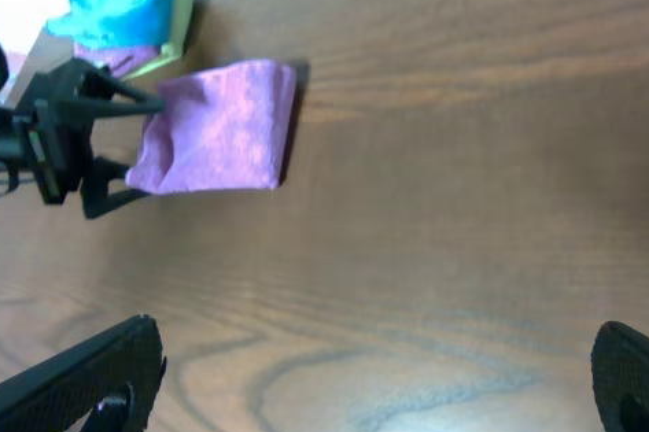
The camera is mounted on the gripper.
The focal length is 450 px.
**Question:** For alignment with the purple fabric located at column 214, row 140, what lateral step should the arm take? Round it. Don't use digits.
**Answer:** left: six inches

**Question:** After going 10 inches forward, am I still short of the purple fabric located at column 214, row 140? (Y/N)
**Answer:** Y

